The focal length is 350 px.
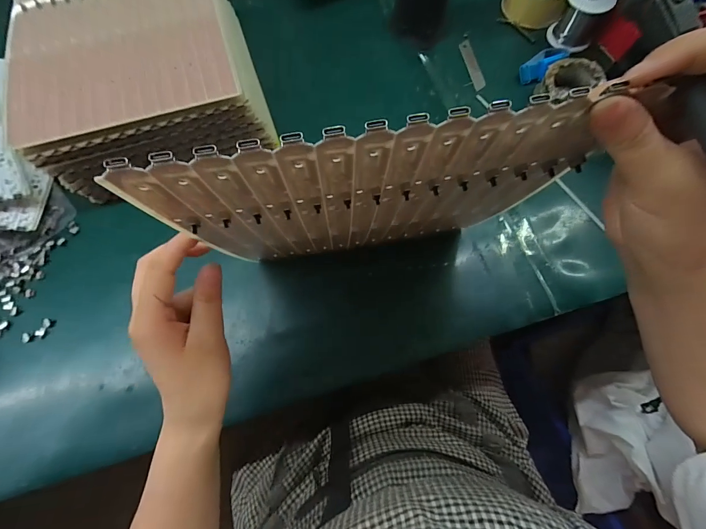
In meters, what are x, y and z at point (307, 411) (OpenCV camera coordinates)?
(-0.058, 0.186, 0.445)

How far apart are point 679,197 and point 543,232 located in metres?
0.284

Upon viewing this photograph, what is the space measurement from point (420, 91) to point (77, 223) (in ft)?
1.596

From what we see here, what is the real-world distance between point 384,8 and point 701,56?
0.541 meters

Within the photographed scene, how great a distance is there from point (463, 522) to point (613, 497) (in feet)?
2.228

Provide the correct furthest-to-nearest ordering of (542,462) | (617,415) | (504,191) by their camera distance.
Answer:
(542,462) → (617,415) → (504,191)

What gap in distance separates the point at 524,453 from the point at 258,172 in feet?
1.617

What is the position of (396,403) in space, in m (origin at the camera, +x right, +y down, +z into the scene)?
(0.055, 0.175, 0.444)

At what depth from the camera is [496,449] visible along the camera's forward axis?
42.7 cm

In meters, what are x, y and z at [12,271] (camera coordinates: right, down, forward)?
(-0.397, 0.008, 0.411)

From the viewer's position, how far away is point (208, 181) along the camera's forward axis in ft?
0.525

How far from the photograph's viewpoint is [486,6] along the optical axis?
557 mm

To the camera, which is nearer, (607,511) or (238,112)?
(238,112)

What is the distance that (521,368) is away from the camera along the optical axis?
84.3 cm

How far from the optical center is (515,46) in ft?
1.702

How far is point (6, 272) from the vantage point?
0.410 metres

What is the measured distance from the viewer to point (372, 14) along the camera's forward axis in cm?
56.1

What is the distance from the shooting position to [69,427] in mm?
359

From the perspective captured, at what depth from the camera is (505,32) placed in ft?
1.750

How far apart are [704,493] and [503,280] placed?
0.227 meters

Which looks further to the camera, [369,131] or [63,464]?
[63,464]

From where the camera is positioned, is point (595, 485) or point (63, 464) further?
point (595, 485)

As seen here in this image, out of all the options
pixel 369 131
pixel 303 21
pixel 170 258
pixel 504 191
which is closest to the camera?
pixel 369 131
